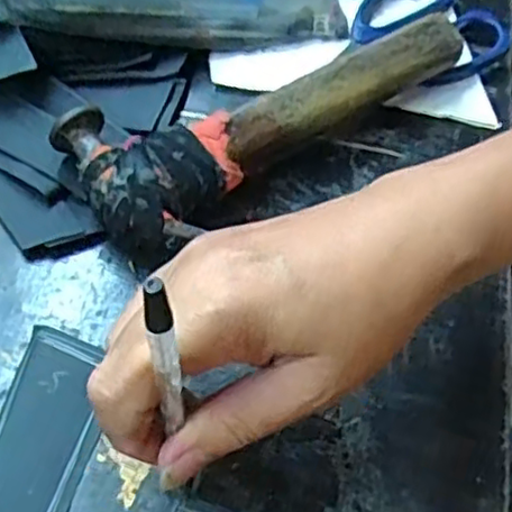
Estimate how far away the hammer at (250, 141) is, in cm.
39.8
